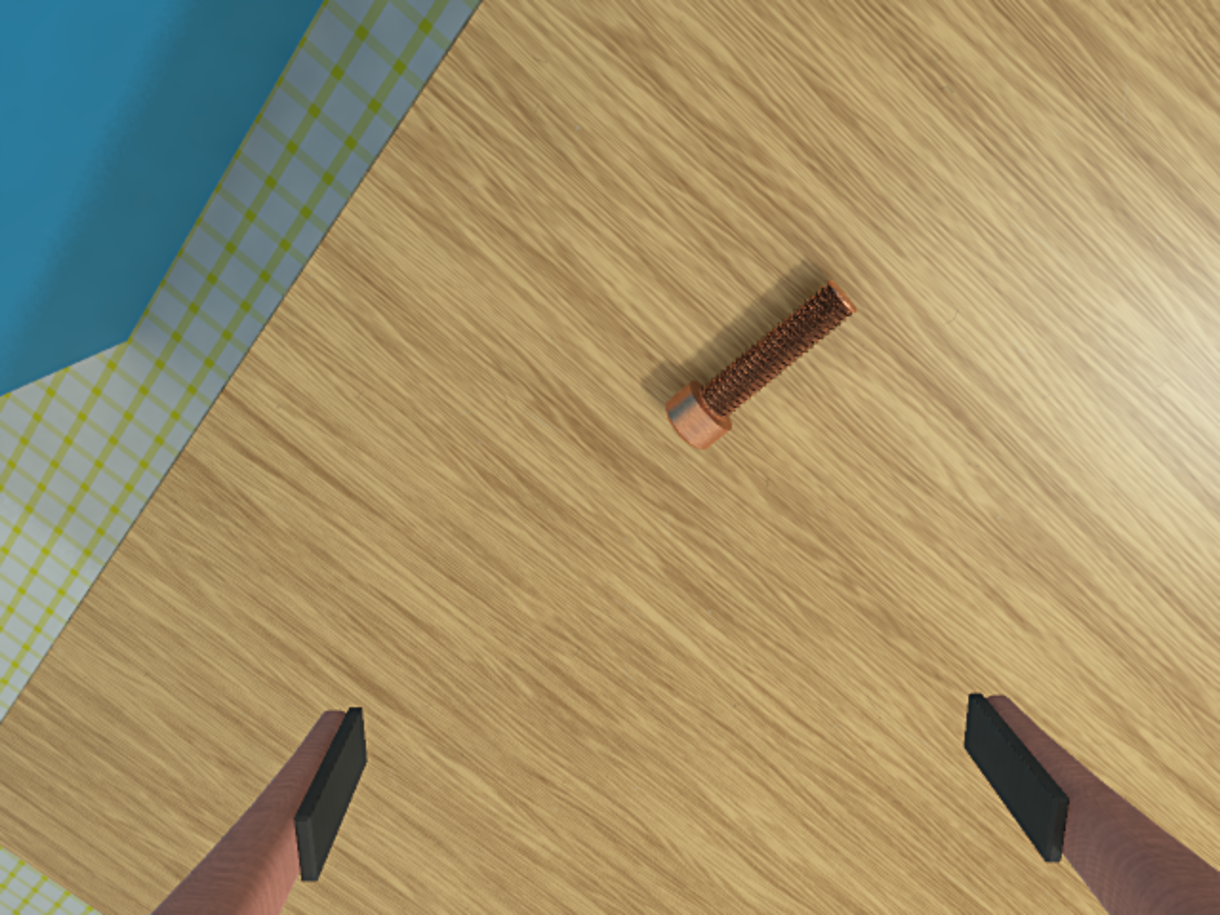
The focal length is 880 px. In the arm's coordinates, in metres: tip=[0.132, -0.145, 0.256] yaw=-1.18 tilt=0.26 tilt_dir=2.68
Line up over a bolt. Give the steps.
Bolt: at (755, 368)
Where the gripper would land: (739, 300)
Gap right in the picture ≈ 0.010 m
Gap up in the picture ≈ -0.027 m
Picture right, in the arm's axes = (cos(yaw), sin(yaw)) = (cos(-1.18), sin(-1.18)) = (0.381, -0.925)
Picture up, in the arm's axes = (-sin(yaw), cos(yaw)) = (0.925, 0.381)
Move = gap right × picture right + gap up × picture up = 0.010 × (0.381, -0.925) + (-0.027) × (0.925, 0.381) = (-0.021, -0.020) m
Goal = tip + move = (0.132, -0.145) + (-0.021, -0.020) = (0.111, -0.165) m
Length of the move = √((-0.021)² + (-0.020)²) = 0.029 m
Lined up before moving (within 0.02 m)? 0.029 ≥ 0.02, so no
